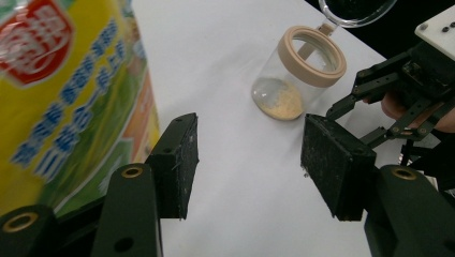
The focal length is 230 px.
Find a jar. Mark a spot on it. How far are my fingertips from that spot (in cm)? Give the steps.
Where the fingertips would meet: at (248, 132), depth ~ 11.2 cm
Jar: at (304, 67), depth ~ 23.6 cm
Ahead = object depth - fingertip depth = 23.6 - 11.2 = 12.4 cm
Right of the fingertips ~ 6.8 cm
Down from the fingertips ~ -6.4 cm
Straight-line distance = sqrt(ahead**2 + right**2 + down**2) = sqrt(12.4**2 + 6.8**2 + (-6.4)**2) = 15.5 cm
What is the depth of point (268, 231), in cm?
23.9
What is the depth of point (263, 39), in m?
0.390
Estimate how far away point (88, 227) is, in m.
0.065
